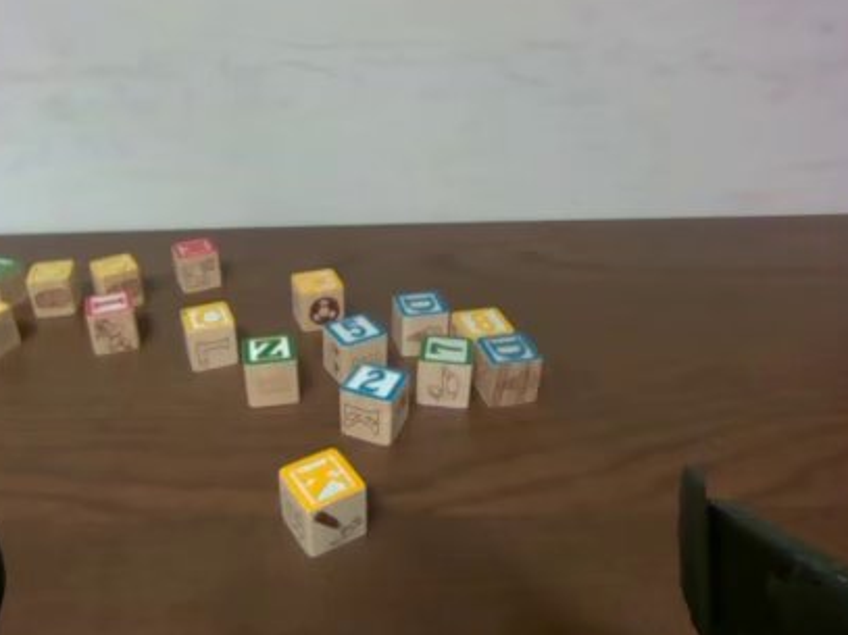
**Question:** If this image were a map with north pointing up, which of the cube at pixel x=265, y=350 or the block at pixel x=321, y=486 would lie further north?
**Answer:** the cube

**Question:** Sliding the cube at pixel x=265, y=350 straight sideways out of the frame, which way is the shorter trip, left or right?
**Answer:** left

